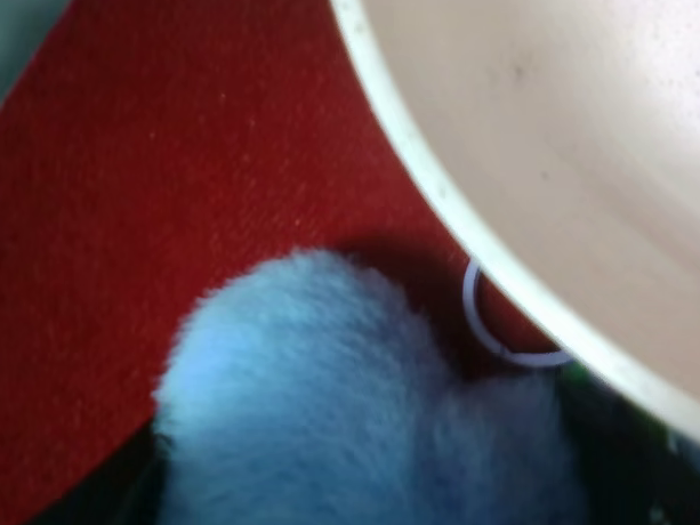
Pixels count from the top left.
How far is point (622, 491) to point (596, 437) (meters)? 0.012
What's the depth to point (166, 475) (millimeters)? 92
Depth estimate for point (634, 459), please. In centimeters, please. 9.3
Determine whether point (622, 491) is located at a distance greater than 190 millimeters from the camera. No
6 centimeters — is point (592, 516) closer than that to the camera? No
